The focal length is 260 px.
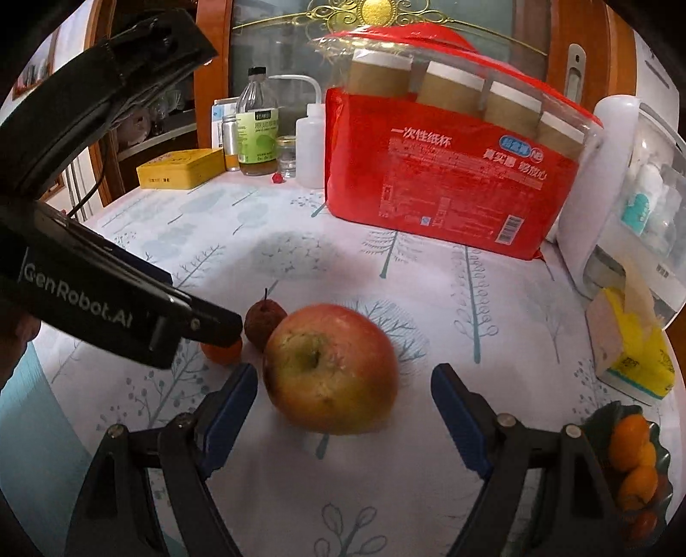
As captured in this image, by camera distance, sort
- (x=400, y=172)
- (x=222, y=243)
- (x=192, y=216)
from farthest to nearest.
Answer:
1. (x=192, y=216)
2. (x=222, y=243)
3. (x=400, y=172)

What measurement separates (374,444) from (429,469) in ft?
0.12

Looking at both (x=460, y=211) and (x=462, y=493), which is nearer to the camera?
(x=462, y=493)

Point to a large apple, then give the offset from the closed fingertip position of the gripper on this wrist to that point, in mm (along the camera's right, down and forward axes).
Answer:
[330, 369], offset (-6, -7, -28)

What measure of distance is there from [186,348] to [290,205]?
0.23 metres

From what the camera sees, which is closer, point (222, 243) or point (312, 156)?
point (222, 243)

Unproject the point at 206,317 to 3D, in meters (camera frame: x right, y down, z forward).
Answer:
(-0.057, 0.009, 0.098)

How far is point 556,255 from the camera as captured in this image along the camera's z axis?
30.2 cm

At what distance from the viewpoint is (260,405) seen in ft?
0.45

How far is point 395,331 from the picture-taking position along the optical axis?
185 mm

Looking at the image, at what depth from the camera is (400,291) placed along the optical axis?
217mm

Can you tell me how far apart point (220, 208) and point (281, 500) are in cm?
33.1

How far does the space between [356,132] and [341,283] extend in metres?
0.14

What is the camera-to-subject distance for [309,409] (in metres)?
0.10

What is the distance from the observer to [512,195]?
0.21m

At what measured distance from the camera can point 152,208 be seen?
315 millimetres

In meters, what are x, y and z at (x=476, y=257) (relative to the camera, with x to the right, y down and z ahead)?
(0.149, -0.042, 0.267)

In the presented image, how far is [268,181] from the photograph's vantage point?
0.38 meters
